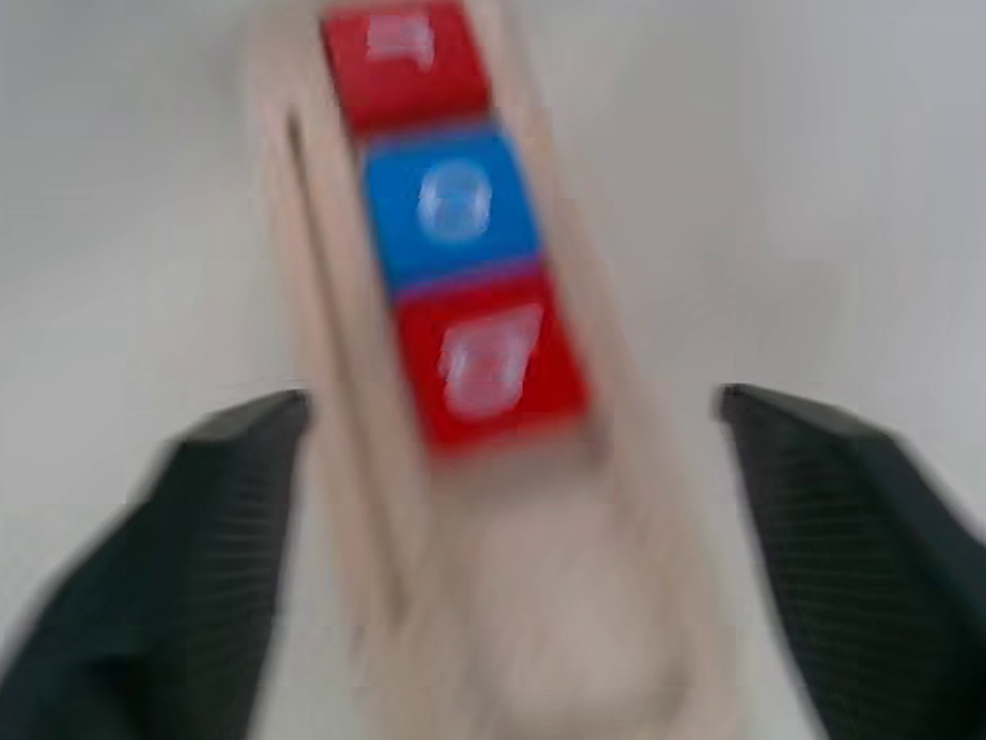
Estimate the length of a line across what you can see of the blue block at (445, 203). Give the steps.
Real span ≈ 2.9 cm
Opposite edges: (372, 222), (524, 183)
Span in pixels = √((524 - 372)² + (222 - 183)²) = 157 px
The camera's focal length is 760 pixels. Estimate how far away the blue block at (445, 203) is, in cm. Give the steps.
Depth = focal length × real span / span in pixels = 760 × 2.9 / 157 = 14.0 cm
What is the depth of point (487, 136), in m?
0.143
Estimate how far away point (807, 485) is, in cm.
7.9
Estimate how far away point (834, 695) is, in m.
0.073
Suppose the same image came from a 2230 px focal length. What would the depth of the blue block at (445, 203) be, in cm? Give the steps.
Depth = focal length × real span / span in pixels = 2230 × 2.9 / 157 = 41.2 cm
